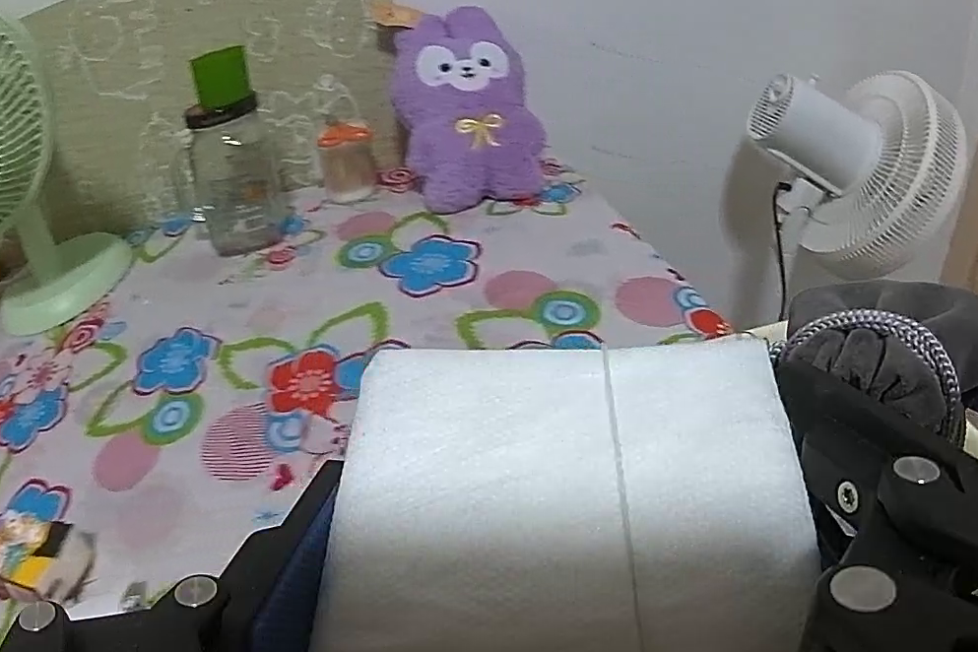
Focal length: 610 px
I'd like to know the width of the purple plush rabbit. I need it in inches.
~4.8 in
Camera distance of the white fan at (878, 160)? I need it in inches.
~25.9 in
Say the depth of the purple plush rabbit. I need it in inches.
~21.7 in
